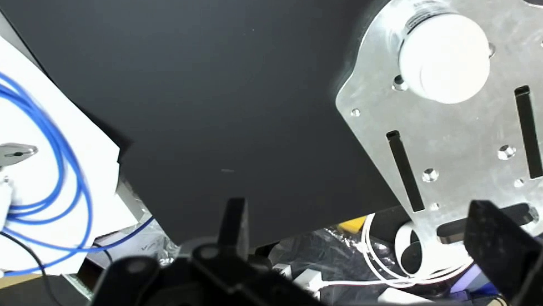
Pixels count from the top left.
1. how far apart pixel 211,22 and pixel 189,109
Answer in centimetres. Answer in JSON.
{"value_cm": 8.9}
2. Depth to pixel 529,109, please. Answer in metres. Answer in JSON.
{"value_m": 0.351}
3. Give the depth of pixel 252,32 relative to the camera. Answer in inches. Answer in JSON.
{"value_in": 14.5}
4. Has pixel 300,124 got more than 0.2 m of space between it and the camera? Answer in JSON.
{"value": true}
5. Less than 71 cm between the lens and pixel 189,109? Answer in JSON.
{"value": true}
